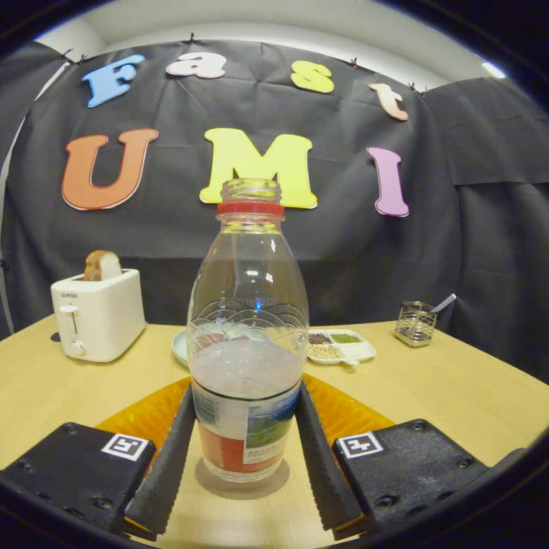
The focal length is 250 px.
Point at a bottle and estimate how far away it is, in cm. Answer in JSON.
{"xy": [248, 302], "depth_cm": 9.9}
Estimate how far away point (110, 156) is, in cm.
64.6
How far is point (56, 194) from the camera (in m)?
0.64
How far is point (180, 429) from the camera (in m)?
0.09
